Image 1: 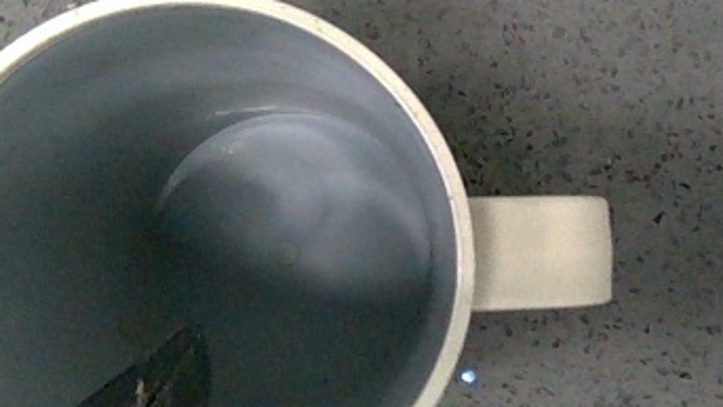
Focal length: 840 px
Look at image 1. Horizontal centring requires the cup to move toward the right.
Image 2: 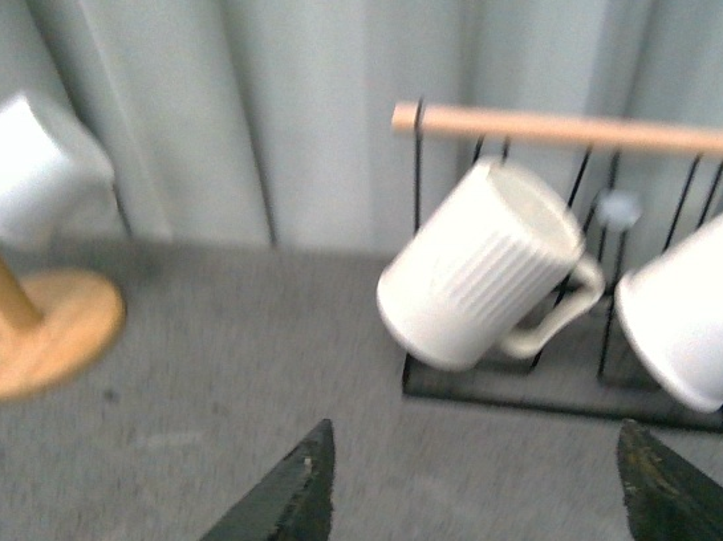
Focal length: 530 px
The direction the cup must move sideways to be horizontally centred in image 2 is left.
